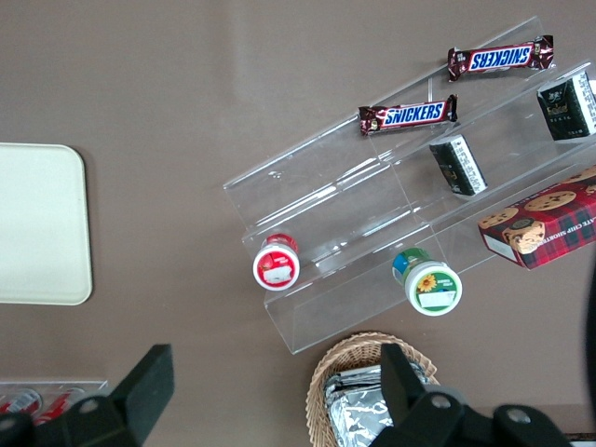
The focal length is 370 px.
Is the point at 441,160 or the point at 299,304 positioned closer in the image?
the point at 441,160

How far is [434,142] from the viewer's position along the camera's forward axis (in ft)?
1.55

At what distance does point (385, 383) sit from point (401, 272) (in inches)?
10.79

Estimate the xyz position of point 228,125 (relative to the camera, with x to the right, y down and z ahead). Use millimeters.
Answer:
(-115, -146, 563)

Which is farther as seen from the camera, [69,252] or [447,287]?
[69,252]

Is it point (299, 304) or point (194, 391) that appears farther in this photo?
point (194, 391)

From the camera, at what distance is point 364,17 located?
21.25 inches

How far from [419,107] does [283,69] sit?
206 mm

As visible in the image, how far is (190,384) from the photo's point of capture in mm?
633

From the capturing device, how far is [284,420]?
0.64 m

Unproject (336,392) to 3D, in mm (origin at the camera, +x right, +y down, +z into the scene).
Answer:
(49, 258, 556)

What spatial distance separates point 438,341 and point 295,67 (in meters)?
0.50

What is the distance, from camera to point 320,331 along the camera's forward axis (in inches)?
20.26

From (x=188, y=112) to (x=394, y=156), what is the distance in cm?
31.9

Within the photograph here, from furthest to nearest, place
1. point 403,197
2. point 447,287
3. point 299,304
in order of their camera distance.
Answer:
1. point 403,197
2. point 299,304
3. point 447,287

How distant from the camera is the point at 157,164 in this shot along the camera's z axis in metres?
0.57

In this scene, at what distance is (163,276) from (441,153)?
458mm

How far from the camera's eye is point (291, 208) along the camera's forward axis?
0.58m

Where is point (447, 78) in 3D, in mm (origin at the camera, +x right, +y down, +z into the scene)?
(213, -211, 552)

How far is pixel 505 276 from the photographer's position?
1.974 ft

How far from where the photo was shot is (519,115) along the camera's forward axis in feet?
1.83

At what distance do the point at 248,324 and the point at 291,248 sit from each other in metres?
0.25

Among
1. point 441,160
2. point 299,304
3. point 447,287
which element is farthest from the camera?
point 299,304
